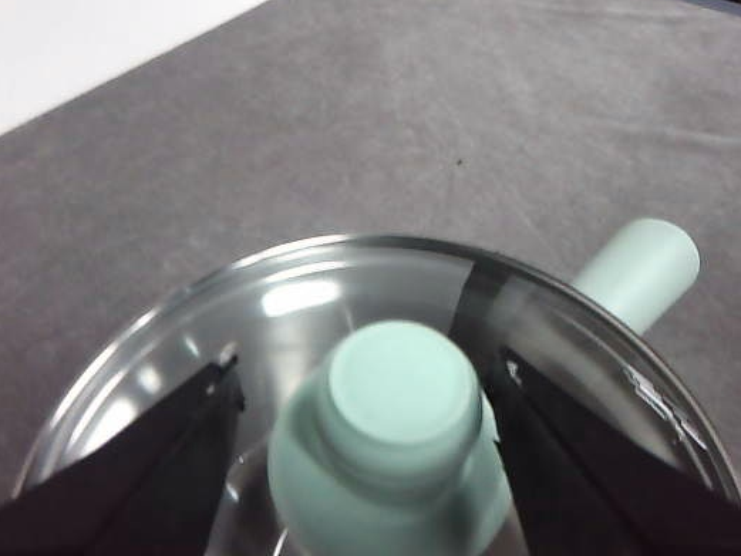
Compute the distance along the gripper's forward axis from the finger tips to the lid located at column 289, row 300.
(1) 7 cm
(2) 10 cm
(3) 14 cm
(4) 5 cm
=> (1) 7 cm
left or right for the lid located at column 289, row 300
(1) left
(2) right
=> (1) left
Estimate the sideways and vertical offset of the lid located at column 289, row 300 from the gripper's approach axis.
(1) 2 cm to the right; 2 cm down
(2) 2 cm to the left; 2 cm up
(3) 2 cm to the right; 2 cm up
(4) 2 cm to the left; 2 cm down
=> (4) 2 cm to the left; 2 cm down
